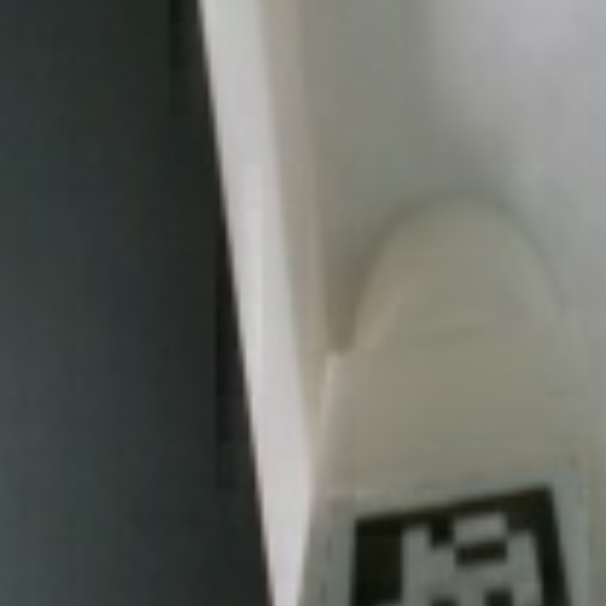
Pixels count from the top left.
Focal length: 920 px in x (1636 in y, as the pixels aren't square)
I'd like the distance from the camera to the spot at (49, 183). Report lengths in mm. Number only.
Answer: 146
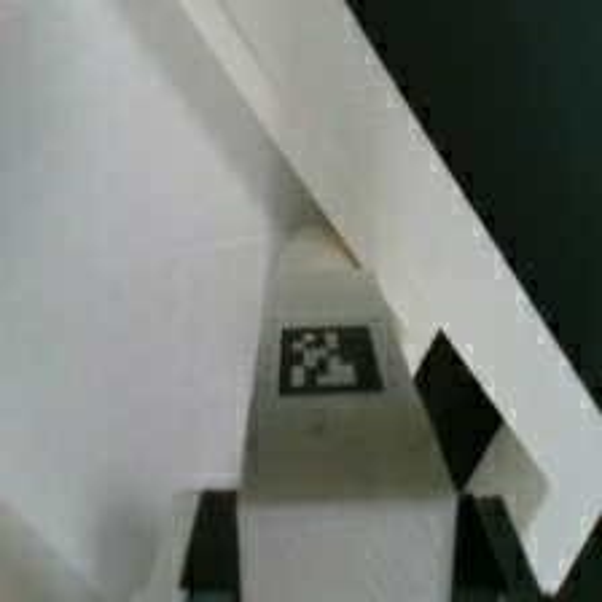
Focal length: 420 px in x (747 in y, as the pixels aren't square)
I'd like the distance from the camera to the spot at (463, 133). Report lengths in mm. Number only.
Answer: 144
